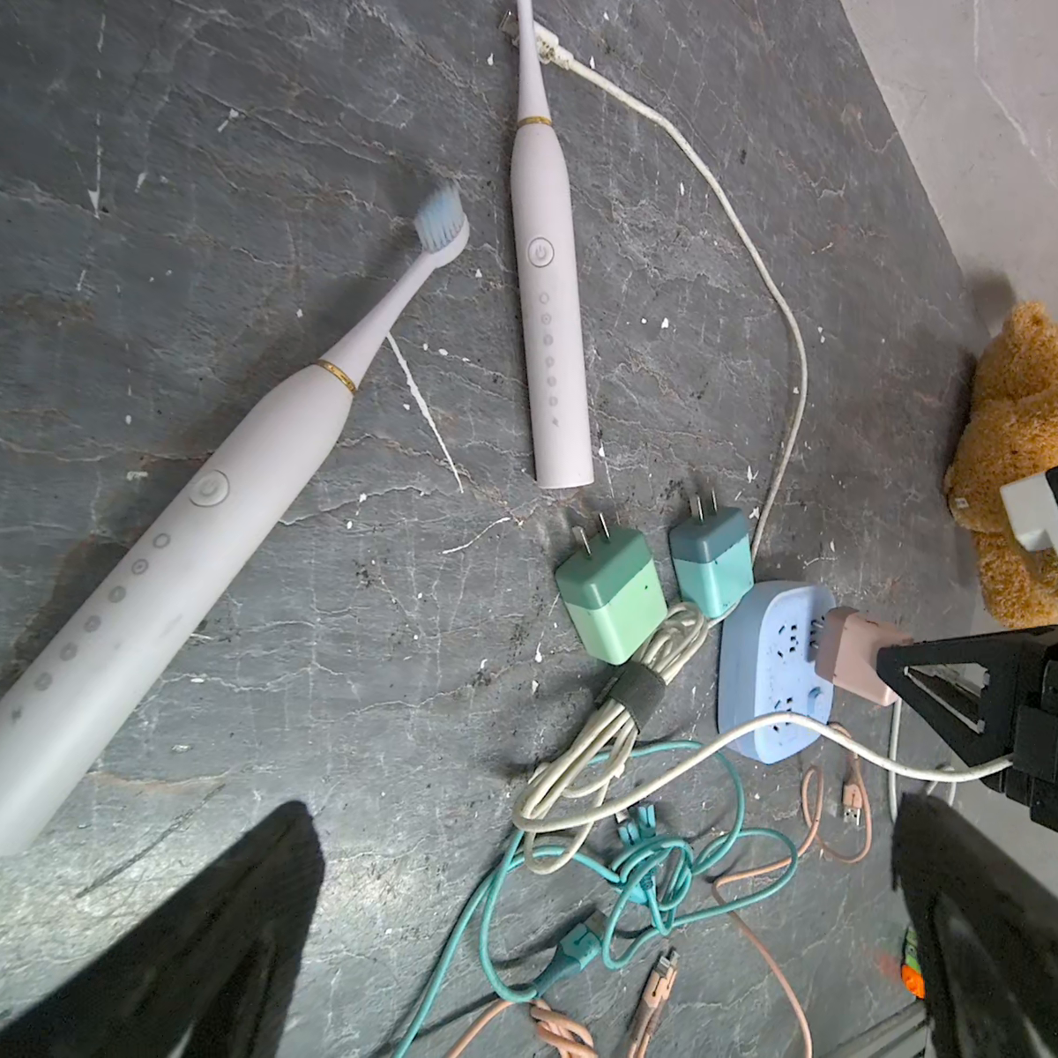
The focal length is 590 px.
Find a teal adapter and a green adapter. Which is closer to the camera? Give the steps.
Teal adapter: at (709, 556), depth ≈ 30.6 cm
Green adapter: at (610, 594), depth ≈ 25.8 cm
Compare the depths: 25.8 < 30.6
Closer to the camera: green adapter
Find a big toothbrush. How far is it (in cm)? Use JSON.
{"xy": [159, 585], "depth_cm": 15.3}
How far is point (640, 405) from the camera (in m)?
0.303
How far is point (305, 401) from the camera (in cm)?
17.8
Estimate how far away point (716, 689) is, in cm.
36.0
